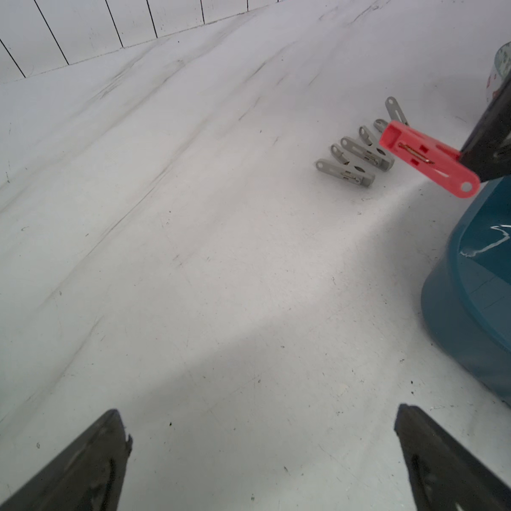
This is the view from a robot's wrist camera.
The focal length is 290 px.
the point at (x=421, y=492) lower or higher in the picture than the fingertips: lower
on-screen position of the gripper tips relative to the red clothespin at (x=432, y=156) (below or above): below
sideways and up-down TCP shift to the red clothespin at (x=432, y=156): right: 73 mm, up: 69 mm
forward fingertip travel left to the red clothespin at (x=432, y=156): 60 mm
